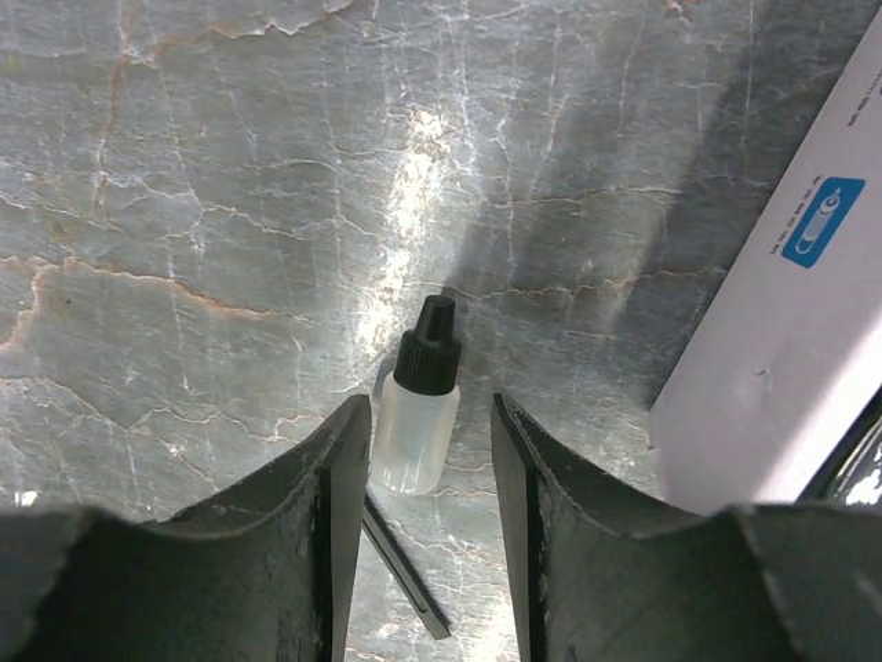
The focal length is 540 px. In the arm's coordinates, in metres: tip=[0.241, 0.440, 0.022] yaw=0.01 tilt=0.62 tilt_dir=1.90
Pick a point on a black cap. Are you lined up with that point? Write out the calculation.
Black cap: pixel (427, 366)
Spot straight below the gripper: (431, 407)
Gap right in the picture ≈ 0.000 m
Gap up in the picture ≈ 0.015 m
Picture right, in the arm's axes = (cos(yaw), sin(yaw)) = (cos(0.01), sin(0.01)) = (1.000, 0.010)
Picture up, in the arm's axes = (-sin(yaw), cos(yaw)) = (-0.010, 1.000)
Move = gap right × picture right + gap up × picture up = 0.000 × (1.000, 0.010) + 0.015 × (-0.010, 1.000) = (0.000, 0.015) m
Target = tip + move = (0.241, 0.440) + (0.000, 0.015) = (0.241, 0.455) m
Length of the move = √(0.000² + 0.015²) = 0.015 m
Lined up (within 0.02 m)? 0.015 < 0.02, so yes
